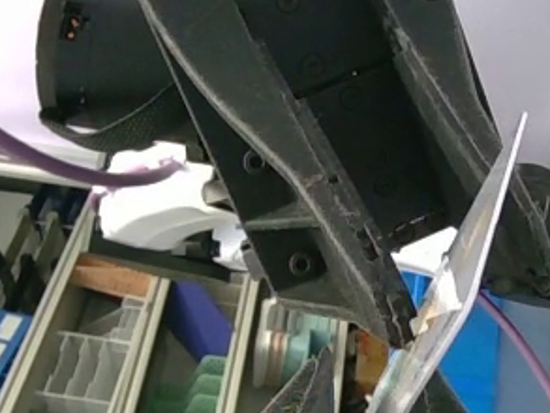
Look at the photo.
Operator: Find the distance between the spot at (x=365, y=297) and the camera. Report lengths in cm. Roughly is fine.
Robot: Roughly 15 centimeters from the viewpoint.
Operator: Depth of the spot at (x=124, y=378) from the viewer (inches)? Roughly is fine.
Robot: Approximately 90 inches.
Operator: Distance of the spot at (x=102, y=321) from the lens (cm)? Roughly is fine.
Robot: Roughly 255 centimeters.
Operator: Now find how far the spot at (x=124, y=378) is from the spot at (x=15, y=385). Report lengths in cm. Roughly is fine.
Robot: approx 29 centimeters
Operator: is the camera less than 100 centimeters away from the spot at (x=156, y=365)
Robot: no
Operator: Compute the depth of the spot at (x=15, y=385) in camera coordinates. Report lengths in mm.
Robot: The spot at (x=15, y=385) sits about 2177 millimeters away.
